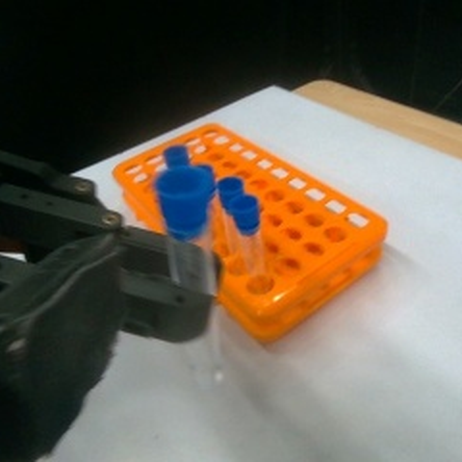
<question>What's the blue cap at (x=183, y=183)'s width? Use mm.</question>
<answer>That'd be about 13 mm.</answer>
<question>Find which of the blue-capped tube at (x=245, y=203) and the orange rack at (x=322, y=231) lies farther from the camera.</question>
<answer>The orange rack, by depth.</answer>
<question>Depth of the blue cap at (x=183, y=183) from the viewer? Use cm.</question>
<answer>The blue cap at (x=183, y=183) sits about 12.5 cm away.</answer>
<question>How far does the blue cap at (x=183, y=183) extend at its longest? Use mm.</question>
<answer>My estimate is 22 mm.</answer>
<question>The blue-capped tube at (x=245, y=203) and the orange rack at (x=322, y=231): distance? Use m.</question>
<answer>That's roughly 0.092 m.</answer>
